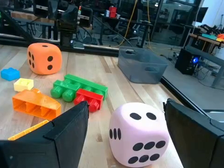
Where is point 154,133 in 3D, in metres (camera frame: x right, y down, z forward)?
(0.061, 0.071, 0.217)

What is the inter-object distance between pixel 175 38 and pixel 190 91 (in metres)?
3.230

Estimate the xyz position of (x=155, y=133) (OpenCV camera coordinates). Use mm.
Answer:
(62, 71, 217)

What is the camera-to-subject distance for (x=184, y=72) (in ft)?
11.353

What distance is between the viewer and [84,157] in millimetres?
248

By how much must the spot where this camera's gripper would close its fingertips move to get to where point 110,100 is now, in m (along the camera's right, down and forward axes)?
(-0.015, 0.027, 0.301)

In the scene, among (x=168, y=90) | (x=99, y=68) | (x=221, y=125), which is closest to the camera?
(x=221, y=125)

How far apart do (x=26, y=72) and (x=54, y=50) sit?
0.108 metres

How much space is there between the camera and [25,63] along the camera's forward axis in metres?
0.520

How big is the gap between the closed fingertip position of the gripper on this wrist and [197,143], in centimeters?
4.9

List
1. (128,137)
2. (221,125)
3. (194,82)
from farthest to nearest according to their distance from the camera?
(194,82), (128,137), (221,125)

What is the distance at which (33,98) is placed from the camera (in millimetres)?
309

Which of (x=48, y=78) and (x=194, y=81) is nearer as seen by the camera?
(x=48, y=78)

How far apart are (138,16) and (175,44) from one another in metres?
1.913

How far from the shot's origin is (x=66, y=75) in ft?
1.382

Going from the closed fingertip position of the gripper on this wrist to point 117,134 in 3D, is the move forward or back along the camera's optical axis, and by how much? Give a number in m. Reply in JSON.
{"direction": "forward", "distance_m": 0.130}

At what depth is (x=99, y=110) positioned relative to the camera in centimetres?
36.3

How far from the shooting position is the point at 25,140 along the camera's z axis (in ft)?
0.189

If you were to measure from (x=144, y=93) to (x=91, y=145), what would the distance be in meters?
0.262

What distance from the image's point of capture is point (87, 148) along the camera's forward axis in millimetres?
265

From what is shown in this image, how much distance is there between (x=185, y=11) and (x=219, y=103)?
145.10 inches

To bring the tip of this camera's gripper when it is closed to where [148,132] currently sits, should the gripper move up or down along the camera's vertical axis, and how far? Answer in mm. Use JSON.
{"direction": "down", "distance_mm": 52}

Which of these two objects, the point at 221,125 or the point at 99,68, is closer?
the point at 221,125

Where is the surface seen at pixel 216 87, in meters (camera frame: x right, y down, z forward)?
(2.194, 0.073, 3.125)

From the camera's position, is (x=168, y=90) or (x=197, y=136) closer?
(x=197, y=136)

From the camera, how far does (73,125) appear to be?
0.250 feet

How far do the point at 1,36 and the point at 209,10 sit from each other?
5.304 m
